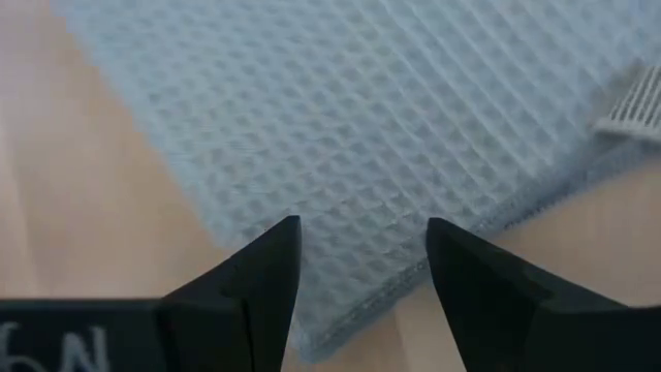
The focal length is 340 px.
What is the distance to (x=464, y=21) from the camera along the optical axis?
0.116m

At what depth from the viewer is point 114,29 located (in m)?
0.135

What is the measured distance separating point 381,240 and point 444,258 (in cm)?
2.7

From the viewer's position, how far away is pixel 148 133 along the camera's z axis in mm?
131

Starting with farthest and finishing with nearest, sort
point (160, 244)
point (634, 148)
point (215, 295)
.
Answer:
point (160, 244)
point (634, 148)
point (215, 295)

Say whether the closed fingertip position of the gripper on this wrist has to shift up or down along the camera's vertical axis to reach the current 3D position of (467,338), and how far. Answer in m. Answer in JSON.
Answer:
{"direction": "down", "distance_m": 0.019}

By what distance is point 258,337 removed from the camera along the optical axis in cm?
7.6

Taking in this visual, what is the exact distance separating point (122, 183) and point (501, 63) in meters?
0.148

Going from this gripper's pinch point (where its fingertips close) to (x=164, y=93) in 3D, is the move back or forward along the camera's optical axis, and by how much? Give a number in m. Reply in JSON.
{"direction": "forward", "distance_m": 0.022}

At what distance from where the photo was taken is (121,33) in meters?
0.135

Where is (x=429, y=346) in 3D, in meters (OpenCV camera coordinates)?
(0.034, 0.054, 0.113)

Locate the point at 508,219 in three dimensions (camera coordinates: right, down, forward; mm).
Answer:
(60, 11, 111)

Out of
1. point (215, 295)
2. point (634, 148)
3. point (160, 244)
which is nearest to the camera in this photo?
point (215, 295)

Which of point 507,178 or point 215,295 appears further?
point 507,178

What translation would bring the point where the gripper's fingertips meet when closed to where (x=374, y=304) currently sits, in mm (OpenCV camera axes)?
(5, 22, 7)

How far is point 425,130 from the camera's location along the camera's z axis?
0.117 meters

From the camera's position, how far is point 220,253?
4.93 inches

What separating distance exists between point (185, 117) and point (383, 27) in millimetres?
82

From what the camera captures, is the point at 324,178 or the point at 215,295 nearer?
the point at 215,295

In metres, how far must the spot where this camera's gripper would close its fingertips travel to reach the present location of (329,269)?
0.017

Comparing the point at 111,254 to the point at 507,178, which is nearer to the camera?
the point at 507,178

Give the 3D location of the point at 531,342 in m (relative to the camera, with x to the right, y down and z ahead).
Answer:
(0.037, 0.028, 0.061)

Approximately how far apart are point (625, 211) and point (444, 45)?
3.15 inches

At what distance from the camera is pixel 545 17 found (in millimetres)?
113

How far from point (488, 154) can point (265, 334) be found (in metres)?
0.089

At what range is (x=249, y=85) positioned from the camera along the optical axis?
0.127m

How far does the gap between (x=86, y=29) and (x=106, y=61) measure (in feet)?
0.057
